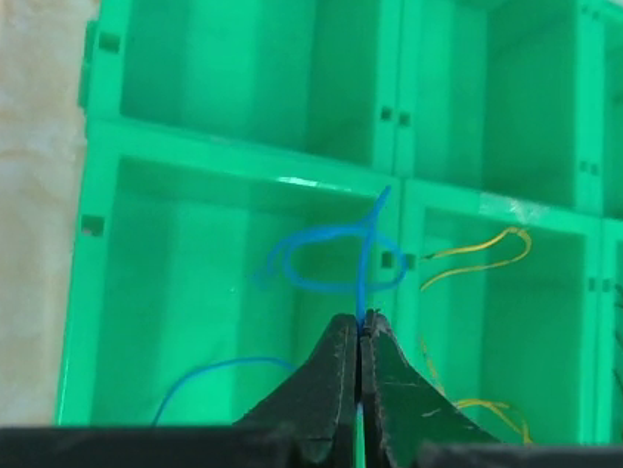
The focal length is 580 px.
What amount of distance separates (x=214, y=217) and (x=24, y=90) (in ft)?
0.326

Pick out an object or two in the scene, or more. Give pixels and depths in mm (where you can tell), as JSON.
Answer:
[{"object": "green tray", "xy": [96, 166], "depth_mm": 195}, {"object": "thin blue cable", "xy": [328, 251]}]

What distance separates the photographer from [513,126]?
1.118 feet

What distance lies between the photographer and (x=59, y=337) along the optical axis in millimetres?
260

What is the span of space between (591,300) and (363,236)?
0.129 metres

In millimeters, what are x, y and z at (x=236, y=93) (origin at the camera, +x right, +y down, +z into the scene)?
(-38, -72, 303)

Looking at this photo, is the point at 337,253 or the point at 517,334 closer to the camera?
the point at 337,253

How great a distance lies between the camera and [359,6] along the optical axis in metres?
0.272

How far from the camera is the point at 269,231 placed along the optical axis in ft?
0.974

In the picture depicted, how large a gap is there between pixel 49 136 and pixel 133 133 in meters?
0.090

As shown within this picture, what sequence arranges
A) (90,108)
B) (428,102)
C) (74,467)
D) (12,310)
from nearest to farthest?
1. (74,467)
2. (90,108)
3. (12,310)
4. (428,102)

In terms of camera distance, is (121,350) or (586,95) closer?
(121,350)

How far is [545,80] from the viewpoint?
0.321m

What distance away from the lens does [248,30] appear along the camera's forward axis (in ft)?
1.019

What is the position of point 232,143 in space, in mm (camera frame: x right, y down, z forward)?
(-29, -33, 215)

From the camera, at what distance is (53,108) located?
0.890 feet

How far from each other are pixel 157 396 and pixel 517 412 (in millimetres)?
190

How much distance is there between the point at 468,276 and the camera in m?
0.344
